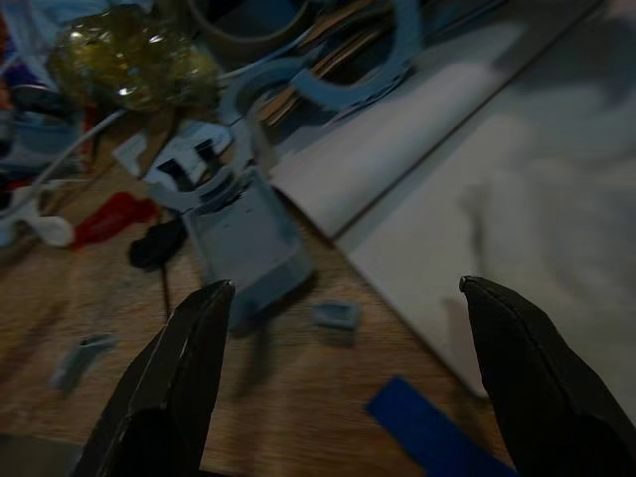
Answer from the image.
The distance between the lens and the surface at (430, 18) is 19 cm.
From the lens, the surface at (430, 367) is about 14 cm away.
Relative to the camera, the surface at (325, 152) sits at a depth of 18 cm.
In the comparison between the surface at (151, 18) and the surface at (416, 214), the closer to the camera is the surface at (416, 214).
Looking through the camera, the surface at (290, 213) is about 18 cm away.
By my estimate, the surface at (405, 160) is 16 cm from the camera.
